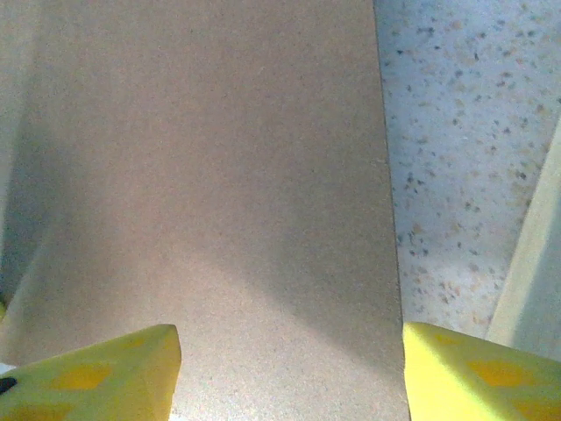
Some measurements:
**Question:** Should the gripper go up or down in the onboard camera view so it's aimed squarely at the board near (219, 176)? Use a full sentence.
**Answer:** In the camera picture, the vertical way to aim at the board is up.

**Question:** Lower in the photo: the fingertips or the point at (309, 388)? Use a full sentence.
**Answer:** In the photo, the point at (309, 388) appears lower than the fingertips.

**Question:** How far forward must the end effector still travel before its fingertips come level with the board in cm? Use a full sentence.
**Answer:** Ignoring sideways offset, the board is ahead of the fingertips along the tool axis by 7.6 cm.

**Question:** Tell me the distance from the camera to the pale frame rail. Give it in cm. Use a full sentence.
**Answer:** The distance between the lens and the pale frame rail is 11.8 cm.

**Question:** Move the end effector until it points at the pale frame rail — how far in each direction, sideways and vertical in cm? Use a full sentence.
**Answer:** The in-plane displacement between the gripper axis and the pale frame rail amounts to 8.3 cm to the right and 0.3 cm up.

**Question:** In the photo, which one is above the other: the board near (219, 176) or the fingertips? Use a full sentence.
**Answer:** The board near (219, 176) appears above the fingertips in the photo.

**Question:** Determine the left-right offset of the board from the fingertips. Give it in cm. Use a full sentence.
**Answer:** The off-center distance of the board from the gripper centerline is 2.9 cm to the left.

